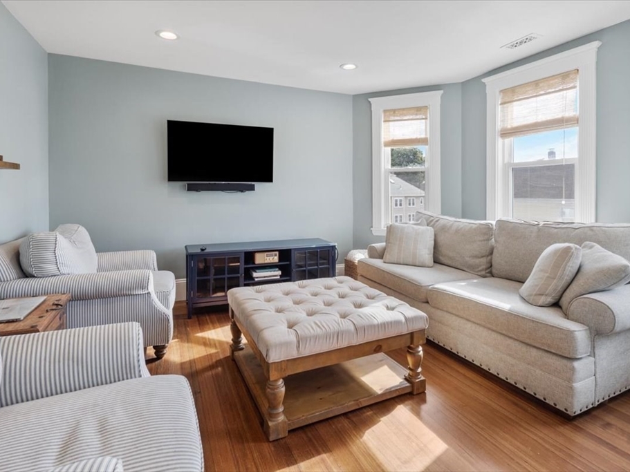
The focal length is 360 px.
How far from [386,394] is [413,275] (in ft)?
3.77

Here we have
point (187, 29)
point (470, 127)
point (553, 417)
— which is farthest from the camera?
point (470, 127)

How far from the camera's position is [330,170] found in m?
4.41

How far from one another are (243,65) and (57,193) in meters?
2.06

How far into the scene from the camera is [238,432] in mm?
1709

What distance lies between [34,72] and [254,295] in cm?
258

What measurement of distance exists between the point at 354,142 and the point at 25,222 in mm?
3352

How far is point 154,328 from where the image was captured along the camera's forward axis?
2.33m

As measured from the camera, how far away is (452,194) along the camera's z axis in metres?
4.11

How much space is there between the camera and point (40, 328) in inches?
57.7

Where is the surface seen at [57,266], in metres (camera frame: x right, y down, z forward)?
(-1.47, 0.17, 2.09)

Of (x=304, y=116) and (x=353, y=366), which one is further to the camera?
(x=304, y=116)

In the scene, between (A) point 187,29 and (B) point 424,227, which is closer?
(A) point 187,29

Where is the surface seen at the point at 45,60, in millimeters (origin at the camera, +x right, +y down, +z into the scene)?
(-2320, -1517, 3161)

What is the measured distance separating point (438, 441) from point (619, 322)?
3.41 feet

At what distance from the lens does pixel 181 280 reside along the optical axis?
3.78 m

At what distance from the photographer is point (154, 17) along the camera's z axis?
100 inches

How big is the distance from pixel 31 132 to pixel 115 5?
1.22 m

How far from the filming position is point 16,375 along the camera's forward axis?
1179 millimetres

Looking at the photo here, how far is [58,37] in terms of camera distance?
9.42ft

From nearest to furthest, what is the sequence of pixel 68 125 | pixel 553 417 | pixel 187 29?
pixel 553 417
pixel 187 29
pixel 68 125

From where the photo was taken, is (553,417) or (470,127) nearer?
(553,417)

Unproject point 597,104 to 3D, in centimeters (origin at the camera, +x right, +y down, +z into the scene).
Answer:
(220, -103, 280)
